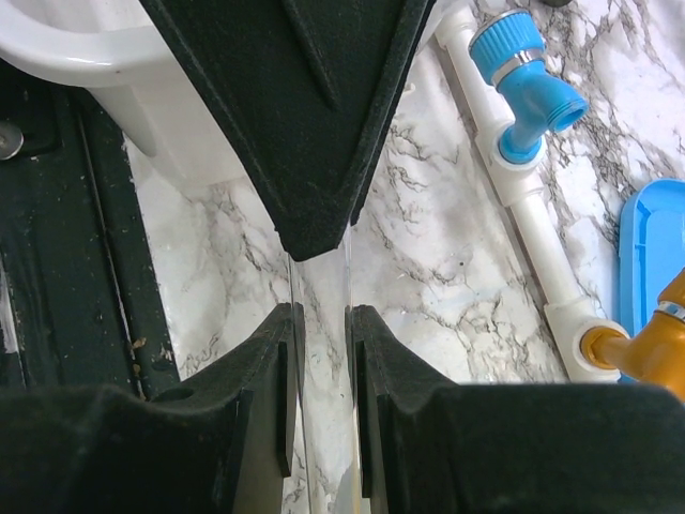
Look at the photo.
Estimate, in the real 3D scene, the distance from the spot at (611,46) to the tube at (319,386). about 0.464 meters
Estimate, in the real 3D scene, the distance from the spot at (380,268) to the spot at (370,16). about 0.250 meters
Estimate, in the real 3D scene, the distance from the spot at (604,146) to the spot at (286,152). about 0.392 meters
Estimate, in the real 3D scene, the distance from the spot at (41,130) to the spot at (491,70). about 0.311 meters
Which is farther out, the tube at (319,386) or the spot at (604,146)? the spot at (604,146)
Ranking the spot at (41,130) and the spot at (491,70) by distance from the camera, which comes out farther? the spot at (41,130)
